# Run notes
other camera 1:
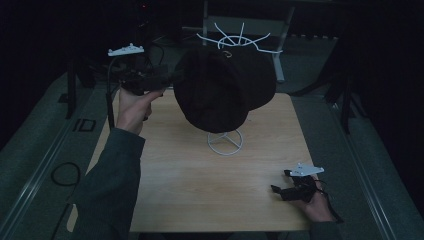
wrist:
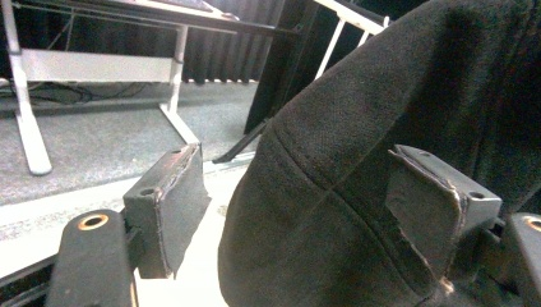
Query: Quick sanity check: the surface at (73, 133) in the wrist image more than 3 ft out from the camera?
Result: Yes
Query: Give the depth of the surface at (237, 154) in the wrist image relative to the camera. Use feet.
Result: 6
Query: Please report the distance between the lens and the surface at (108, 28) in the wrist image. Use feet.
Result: 5
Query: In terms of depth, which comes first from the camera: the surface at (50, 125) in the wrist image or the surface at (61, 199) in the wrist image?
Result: surface at (61, 199) in the wrist image
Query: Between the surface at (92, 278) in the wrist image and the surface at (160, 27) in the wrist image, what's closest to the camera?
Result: surface at (92, 278) in the wrist image
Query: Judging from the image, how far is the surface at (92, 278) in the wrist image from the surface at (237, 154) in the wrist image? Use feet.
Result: 5
